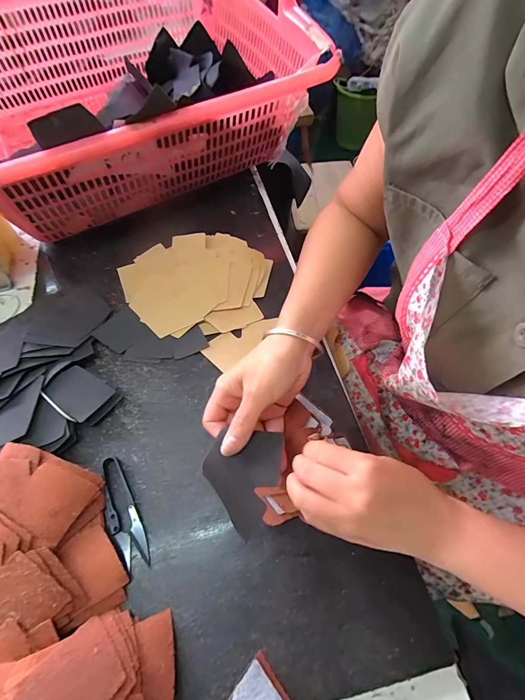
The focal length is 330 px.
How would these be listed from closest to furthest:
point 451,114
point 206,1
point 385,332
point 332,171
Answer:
point 451,114, point 385,332, point 206,1, point 332,171

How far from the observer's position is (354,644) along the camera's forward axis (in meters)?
0.259

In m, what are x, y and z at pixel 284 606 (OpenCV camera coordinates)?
(0.017, 0.204, 0.268)

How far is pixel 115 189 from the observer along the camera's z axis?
42.2cm

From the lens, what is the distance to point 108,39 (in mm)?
541

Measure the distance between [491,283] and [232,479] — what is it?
23.8 cm

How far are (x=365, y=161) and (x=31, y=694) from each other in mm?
497

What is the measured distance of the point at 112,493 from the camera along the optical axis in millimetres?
307

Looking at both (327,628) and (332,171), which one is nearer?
(327,628)

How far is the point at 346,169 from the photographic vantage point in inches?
41.35

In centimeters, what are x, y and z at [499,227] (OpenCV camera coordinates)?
(15.1, -7.9, 21.8)

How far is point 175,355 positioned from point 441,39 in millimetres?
334

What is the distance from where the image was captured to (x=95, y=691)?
21.4cm

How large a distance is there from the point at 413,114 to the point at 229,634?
397mm

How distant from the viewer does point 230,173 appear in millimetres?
515

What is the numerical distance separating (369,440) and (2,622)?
35.4 cm

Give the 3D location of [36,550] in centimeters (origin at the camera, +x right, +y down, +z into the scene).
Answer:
(-17.9, 15.8, 25.6)

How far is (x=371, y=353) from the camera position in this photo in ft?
1.312

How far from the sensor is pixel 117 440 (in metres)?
0.332

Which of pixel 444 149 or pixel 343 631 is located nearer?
pixel 444 149

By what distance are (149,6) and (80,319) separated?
551 mm

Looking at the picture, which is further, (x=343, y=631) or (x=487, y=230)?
(x=343, y=631)

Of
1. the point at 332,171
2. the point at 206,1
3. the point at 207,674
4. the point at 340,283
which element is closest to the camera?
the point at 207,674
